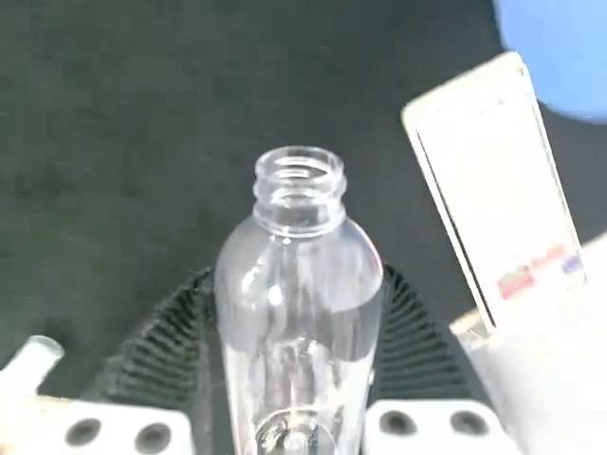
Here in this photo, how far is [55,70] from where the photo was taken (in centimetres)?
19.8

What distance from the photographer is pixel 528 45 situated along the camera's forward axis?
0.238 m

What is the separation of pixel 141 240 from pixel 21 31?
4.24 inches

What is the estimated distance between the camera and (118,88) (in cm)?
20.4

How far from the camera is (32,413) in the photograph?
0.736ft

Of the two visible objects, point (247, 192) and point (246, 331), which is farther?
point (247, 192)

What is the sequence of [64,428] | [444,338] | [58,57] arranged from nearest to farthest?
[64,428], [444,338], [58,57]

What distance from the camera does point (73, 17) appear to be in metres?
0.195

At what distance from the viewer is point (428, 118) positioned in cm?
23.4

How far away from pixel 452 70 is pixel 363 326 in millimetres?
178

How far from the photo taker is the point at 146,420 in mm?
76

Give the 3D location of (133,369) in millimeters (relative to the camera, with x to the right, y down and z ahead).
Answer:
(-33, 29, 87)

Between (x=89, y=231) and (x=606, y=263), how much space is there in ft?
1.009

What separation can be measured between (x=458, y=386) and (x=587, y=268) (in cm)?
24.3

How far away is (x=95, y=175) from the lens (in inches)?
8.23

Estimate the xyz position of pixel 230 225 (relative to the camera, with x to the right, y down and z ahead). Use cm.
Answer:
(-3.5, 0.1, 22.7)

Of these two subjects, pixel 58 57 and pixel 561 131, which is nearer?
pixel 58 57

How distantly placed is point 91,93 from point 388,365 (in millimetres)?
184

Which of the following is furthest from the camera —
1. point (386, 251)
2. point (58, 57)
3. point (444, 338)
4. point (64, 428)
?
point (386, 251)

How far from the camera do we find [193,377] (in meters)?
0.092

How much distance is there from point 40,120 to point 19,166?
2.3 centimetres

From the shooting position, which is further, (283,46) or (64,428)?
(283,46)

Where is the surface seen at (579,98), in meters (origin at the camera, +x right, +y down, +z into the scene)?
(0.163, -0.073, 0.250)
